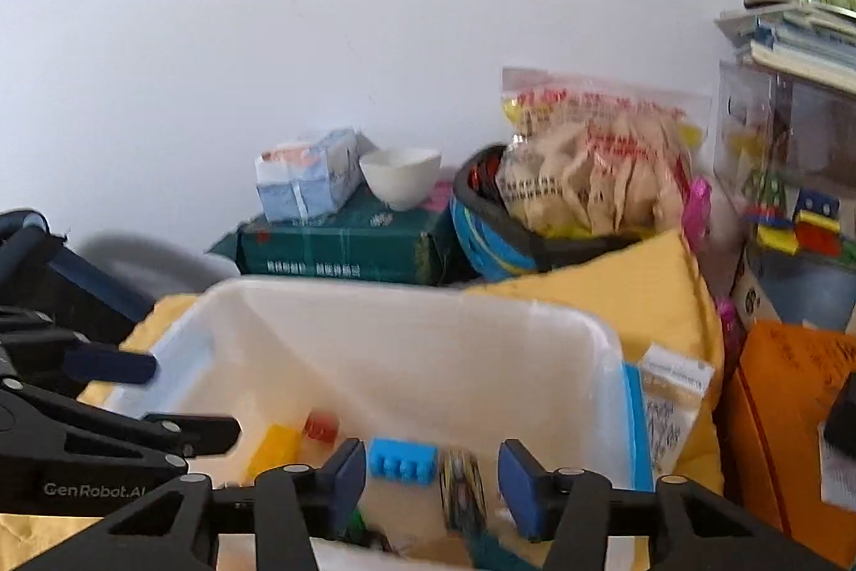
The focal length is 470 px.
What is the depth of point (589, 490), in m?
0.09
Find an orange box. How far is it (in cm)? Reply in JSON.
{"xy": [786, 395], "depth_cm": 27.5}
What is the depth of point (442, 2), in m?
0.50
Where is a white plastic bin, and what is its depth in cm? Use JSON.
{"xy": [374, 292], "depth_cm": 29.5}
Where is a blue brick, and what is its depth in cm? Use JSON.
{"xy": [404, 460], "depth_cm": 32.6}
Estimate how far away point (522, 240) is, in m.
0.47
